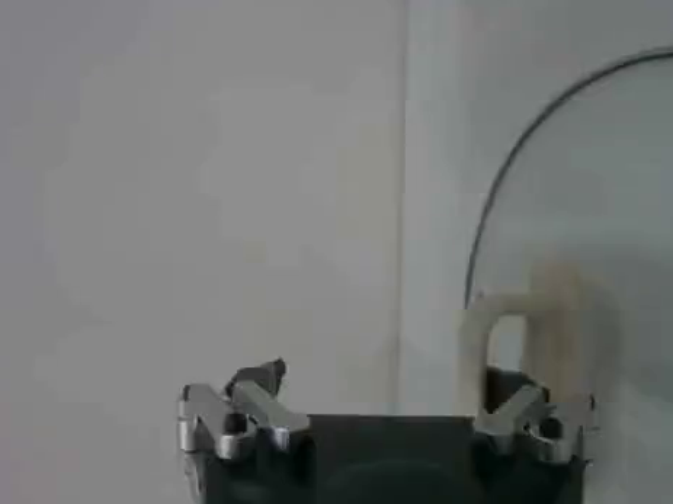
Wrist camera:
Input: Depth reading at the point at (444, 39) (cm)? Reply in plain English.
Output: Around 40.0 centimetres.
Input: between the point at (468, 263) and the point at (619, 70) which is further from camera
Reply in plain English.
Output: It's the point at (468, 263).
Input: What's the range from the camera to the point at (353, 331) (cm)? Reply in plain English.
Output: Roughly 54.2 centimetres.
